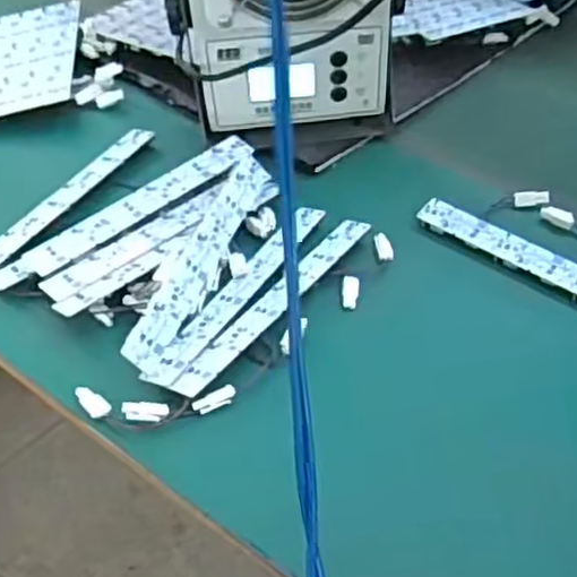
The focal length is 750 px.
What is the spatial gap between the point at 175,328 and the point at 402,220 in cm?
20.0

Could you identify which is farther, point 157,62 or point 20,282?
point 157,62

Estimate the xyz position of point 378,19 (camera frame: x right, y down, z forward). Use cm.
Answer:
(7.2, -21.1, 59.8)

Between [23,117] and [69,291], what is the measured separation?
25.4 cm

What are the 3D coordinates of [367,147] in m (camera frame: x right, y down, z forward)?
(0.071, -0.123, 0.662)

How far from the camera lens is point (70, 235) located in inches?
21.98

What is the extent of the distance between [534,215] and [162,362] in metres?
0.30

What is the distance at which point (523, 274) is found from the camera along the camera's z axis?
0.53 m

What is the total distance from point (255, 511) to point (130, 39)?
499mm

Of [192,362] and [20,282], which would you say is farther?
[20,282]

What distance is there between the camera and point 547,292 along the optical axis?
516 mm

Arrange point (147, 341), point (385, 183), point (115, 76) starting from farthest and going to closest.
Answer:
point (115, 76), point (385, 183), point (147, 341)

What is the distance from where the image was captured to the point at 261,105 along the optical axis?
631 millimetres

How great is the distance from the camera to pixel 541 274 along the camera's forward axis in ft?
1.72

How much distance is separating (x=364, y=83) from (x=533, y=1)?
0.967 feet

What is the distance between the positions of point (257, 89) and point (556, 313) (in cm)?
30.5

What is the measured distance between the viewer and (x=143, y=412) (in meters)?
0.46

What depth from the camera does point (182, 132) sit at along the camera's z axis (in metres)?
0.69

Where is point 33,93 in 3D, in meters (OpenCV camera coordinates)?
(-0.224, -0.173, 0.711)

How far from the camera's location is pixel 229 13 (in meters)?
0.56

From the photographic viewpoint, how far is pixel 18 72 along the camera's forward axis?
2.420 feet

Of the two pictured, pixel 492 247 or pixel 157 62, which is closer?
pixel 492 247

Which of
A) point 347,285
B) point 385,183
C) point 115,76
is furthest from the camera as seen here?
point 115,76
